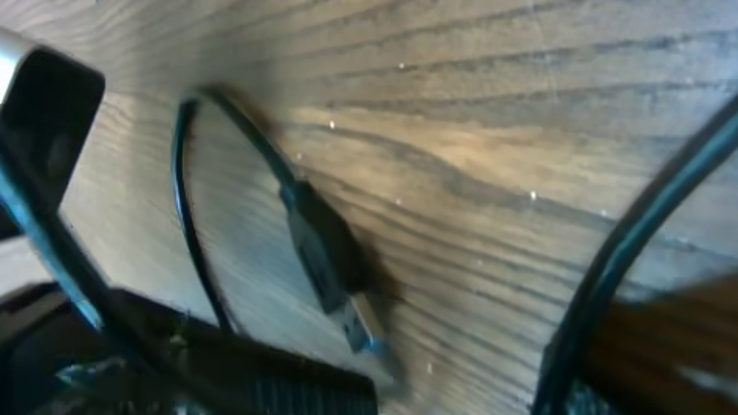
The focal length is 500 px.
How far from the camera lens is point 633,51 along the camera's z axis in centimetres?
7.1

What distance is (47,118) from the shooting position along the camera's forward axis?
0.111 meters

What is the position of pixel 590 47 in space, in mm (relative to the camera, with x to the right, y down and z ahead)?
(34, -24, 75)

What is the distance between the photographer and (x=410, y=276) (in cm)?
12.3

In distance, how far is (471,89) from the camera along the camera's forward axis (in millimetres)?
93

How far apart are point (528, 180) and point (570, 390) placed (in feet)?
0.119

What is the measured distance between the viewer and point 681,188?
2.87 inches

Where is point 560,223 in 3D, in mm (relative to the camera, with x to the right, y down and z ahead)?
(34, 3, 89)

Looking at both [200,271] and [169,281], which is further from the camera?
[169,281]

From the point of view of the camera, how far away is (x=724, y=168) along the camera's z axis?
0.068m

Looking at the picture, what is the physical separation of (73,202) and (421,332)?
35.3cm

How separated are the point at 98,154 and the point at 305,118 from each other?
212mm

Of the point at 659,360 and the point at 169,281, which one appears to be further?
the point at 169,281

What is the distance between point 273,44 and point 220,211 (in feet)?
0.260

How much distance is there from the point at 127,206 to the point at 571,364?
0.256 meters

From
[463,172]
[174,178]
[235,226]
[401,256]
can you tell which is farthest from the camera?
[174,178]

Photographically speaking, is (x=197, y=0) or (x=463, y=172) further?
(x=197, y=0)

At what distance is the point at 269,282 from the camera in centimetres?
17.9

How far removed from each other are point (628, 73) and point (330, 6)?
6.7 cm

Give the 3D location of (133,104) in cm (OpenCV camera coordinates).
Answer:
(-10.6, -4.6, 22.2)

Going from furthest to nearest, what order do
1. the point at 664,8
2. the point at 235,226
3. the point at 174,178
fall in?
1. the point at 174,178
2. the point at 235,226
3. the point at 664,8

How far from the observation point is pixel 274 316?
185mm

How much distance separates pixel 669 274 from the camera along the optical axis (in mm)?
79
